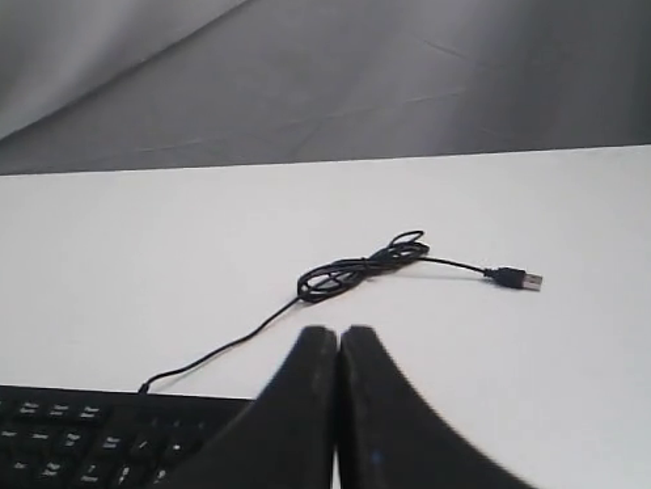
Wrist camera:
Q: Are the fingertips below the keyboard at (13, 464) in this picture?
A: No.
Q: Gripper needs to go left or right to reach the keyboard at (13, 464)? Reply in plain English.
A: The side of the gripper that the keyboard at (13, 464) is on is the left.
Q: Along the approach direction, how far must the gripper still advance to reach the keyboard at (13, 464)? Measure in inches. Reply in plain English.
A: Along the gripper's pointing direction, the keyboard at (13, 464) lies ahead of the fingertips by 7.2 in.
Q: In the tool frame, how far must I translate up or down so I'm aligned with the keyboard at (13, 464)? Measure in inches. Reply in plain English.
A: The up/down offset of the keyboard at (13, 464) from the tool axis, in the gripper's own frame, is 6.6 in down.
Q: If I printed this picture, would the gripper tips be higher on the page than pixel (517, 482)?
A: Yes.
